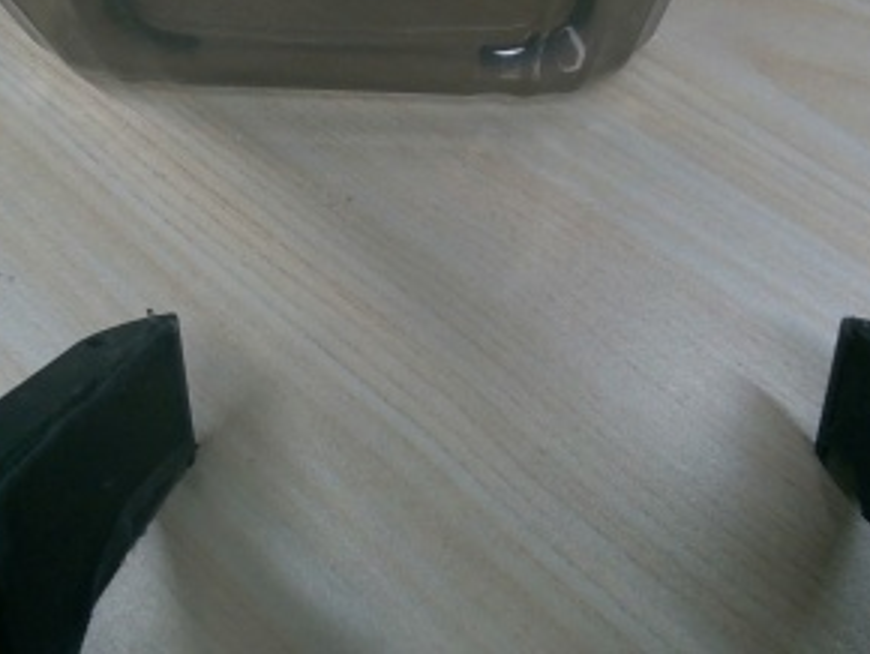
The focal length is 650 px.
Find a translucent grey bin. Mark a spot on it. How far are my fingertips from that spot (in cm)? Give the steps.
Where the fingertips would meet: at (497, 331), depth ~ 11.2 cm
Translucent grey bin: at (400, 13), depth ~ 13.9 cm
Ahead = object depth - fingertip depth = 13.9 - 11.2 = 2.7 cm
Right of the fingertips ~ -1.9 cm
Down from the fingertips ~ -6.6 cm
Total distance = sqrt(ahead**2 + right**2 + down**2) = sqrt(2.7**2 + (-1.9)**2 + (-6.6)**2) = 7.4 cm
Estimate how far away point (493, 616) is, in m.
0.088
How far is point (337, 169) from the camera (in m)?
0.122
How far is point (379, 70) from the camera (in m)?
0.131
